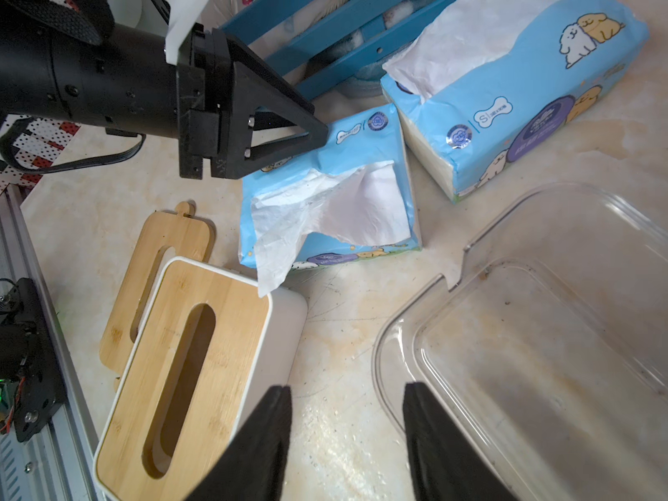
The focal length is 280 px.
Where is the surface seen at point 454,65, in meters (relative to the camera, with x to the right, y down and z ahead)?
(0.084, -0.120, 0.191)

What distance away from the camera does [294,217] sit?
0.647ft

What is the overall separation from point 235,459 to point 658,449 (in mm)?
237

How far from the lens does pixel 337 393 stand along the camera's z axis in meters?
0.230

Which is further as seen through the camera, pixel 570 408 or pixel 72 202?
pixel 72 202

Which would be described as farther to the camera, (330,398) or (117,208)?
(117,208)

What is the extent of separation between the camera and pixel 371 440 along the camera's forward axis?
0.699ft

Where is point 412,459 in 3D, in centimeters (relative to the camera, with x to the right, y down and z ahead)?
(2.3, 5.8, 8.3)

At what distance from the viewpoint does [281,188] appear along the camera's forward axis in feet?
0.720

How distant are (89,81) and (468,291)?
269mm

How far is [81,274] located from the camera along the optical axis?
387 mm

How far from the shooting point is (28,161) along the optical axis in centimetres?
51.6

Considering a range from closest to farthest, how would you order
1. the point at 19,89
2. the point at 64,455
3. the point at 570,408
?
1. the point at 19,89
2. the point at 570,408
3. the point at 64,455

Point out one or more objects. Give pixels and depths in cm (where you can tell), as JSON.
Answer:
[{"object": "tissue box", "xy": [182, 369], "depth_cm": 23.0}, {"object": "clear plastic container", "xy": [568, 347]}]

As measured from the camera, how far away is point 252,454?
0.237ft

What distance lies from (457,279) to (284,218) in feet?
0.459

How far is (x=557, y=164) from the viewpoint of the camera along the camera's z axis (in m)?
0.207

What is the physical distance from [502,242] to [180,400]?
0.276 metres
